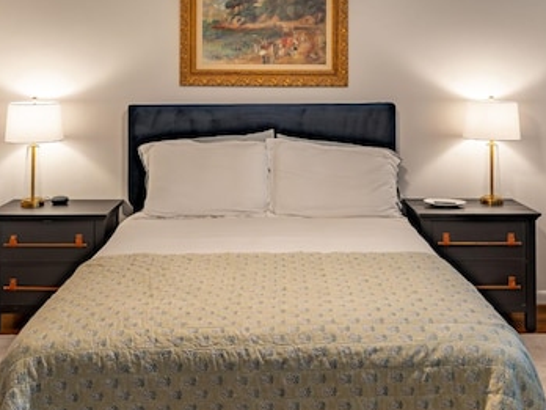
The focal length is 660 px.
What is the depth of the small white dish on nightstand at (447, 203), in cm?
392.0
